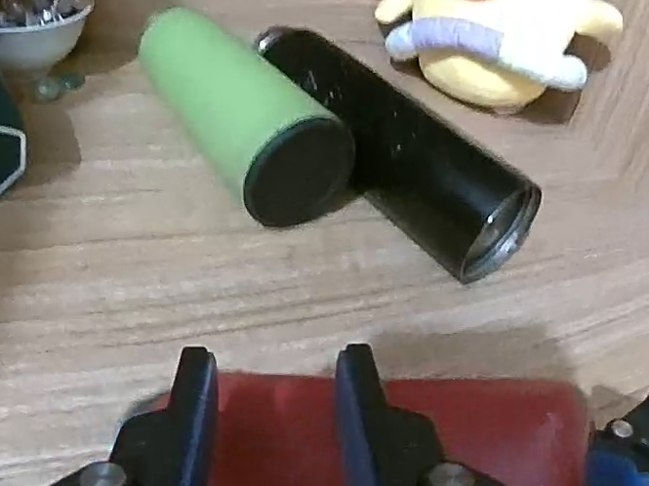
### Compared with the yellow plush chick, is the green cup farther from the camera or closer to it?
closer

### For the green cup to end up at the bowl @ (31, 33), does it shift right or left?
left

### Does the bowl @ (31, 33) appear to the left or to the right of the yellow plush chick in the frame?
left

